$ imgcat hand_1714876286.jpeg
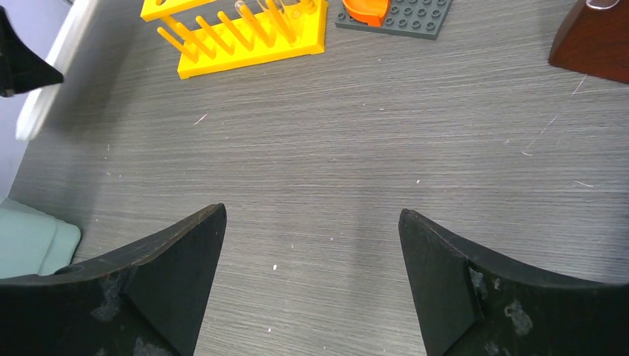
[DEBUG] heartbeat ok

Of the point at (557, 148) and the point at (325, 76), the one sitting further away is the point at (325, 76).
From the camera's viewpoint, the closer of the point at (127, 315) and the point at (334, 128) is the point at (127, 315).
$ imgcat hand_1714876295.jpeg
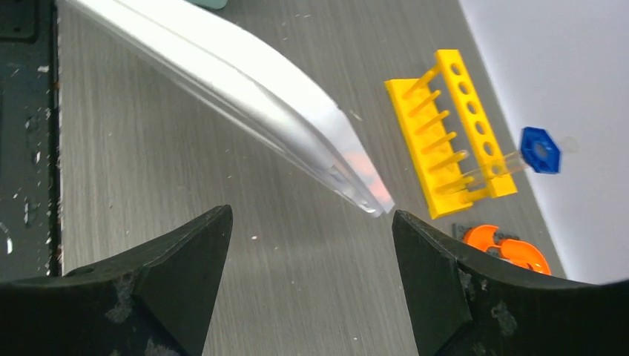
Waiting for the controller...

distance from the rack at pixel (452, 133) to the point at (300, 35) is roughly 27.6 cm
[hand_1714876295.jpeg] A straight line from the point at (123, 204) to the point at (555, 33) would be 70.7 cm long.
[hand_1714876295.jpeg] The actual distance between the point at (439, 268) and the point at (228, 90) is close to 11.0 cm.
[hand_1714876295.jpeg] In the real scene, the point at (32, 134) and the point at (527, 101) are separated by 75.0 cm, point to point.
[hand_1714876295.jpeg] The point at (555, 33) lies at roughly 54.4 cm from the camera.
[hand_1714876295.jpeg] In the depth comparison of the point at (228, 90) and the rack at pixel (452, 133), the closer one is the point at (228, 90).
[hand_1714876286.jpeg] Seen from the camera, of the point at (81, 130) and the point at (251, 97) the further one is the point at (81, 130).
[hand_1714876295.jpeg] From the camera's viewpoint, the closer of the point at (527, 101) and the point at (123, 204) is the point at (123, 204).
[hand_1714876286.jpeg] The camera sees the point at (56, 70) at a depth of 44.1 cm.
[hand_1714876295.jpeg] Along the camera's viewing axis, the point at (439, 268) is 9.2 cm out.
